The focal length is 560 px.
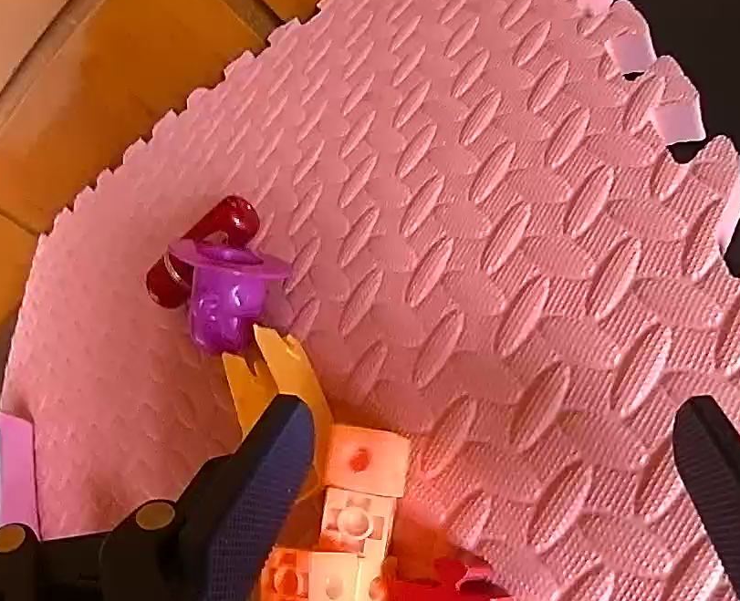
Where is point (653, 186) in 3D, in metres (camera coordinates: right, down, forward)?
(0.092, -0.037, 0.164)

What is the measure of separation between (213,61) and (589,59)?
1.047 feet

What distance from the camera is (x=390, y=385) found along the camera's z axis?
0.197 metres

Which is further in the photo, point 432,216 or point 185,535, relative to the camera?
point 432,216

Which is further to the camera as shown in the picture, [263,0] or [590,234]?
[263,0]

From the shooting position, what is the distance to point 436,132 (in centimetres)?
23.7

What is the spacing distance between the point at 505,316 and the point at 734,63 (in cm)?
13.3

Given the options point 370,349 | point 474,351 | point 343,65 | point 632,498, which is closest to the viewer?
point 632,498

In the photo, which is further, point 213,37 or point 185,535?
point 213,37

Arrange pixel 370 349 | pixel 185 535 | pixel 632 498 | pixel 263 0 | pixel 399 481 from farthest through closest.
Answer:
pixel 263 0 → pixel 370 349 → pixel 399 481 → pixel 632 498 → pixel 185 535

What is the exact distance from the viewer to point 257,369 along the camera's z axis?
0.670ft

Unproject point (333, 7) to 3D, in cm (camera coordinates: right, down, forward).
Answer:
(-3.3, -20.0, 35.2)

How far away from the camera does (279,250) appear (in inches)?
10.53

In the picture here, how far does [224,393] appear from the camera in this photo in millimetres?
252

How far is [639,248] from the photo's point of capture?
0.525 ft

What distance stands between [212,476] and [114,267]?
33.5 cm

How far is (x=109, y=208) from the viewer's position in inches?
17.39

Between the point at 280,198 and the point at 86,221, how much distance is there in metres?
0.284

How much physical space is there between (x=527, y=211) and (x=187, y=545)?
15.8cm

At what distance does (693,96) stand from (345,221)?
0.503 ft

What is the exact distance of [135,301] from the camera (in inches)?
13.39

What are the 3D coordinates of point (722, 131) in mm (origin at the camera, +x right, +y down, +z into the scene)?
(119, -57, 158)

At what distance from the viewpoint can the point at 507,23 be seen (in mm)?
240
